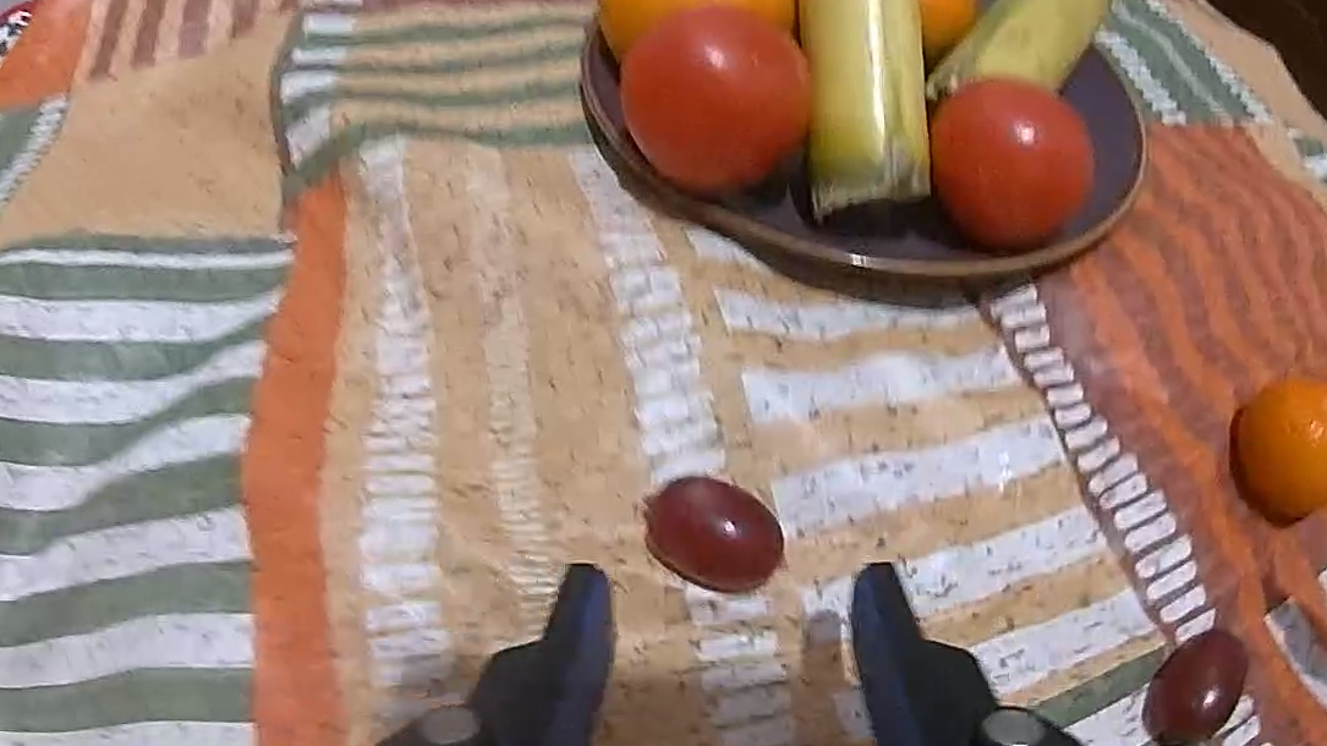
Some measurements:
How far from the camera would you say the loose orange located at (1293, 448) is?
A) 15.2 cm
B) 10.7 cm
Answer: A) 15.2 cm
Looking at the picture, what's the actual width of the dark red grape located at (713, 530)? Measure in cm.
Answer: 2.1 cm
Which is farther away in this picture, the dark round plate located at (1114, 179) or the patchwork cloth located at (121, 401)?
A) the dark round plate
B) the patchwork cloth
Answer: A) the dark round plate
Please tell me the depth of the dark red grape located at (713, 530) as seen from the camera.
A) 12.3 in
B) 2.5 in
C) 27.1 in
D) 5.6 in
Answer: D) 5.6 in
